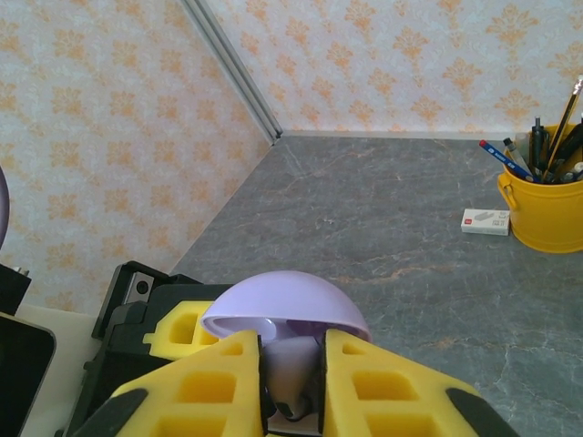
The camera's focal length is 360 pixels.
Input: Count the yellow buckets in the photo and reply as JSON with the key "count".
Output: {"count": 1}
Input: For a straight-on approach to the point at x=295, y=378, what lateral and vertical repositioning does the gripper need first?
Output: Left 0 mm, then down 4 mm.
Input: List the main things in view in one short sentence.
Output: A yellow and black gripper, a pale lilac bowl-like object, a yellow bucket of pens and brushes, and a small white eraser-like block are on or above a grey marbled surface, with floral wallpaper behind.
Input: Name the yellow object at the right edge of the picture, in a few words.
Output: A bucket-shaped pen holder
